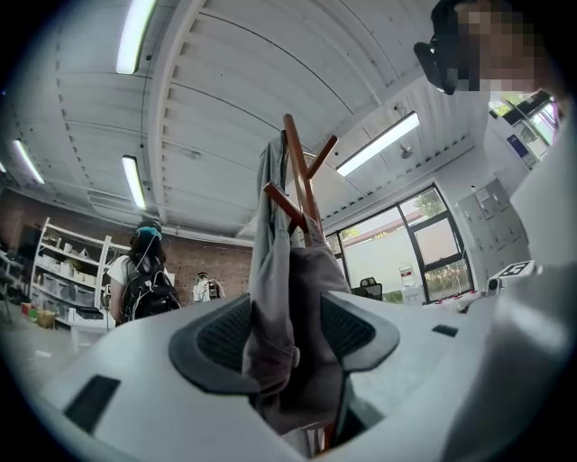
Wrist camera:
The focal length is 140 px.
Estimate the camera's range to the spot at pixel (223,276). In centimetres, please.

324.8cm

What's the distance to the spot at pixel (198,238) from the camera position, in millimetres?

3153mm

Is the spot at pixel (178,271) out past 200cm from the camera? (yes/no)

yes

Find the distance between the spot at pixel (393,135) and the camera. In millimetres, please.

1113mm

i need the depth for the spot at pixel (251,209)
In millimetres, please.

2948mm

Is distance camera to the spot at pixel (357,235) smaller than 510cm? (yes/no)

yes

